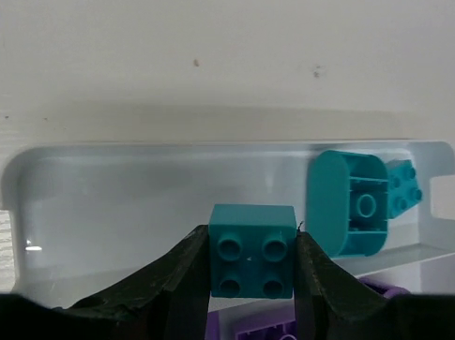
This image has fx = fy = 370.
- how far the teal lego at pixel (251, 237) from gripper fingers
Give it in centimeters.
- The teal lego at pixel (251, 237) is located 1.8 centimeters from the end effector's fingertips.
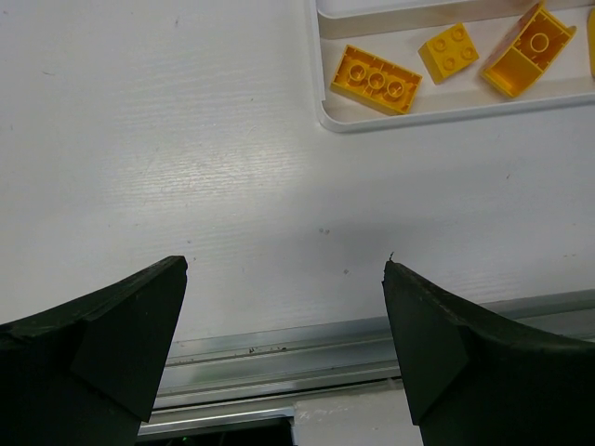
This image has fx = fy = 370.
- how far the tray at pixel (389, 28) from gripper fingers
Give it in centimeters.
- The tray at pixel (389, 28) is located 23.5 centimeters from the end effector's fingertips.
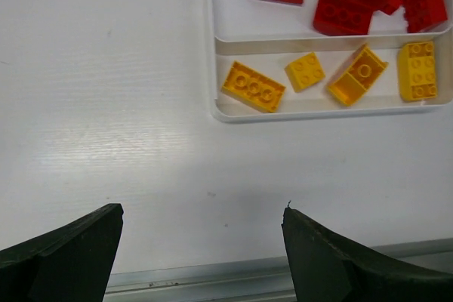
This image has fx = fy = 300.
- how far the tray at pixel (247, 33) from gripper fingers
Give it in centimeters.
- The tray at pixel (247, 33) is located 26.2 centimeters from the end effector's fingertips.
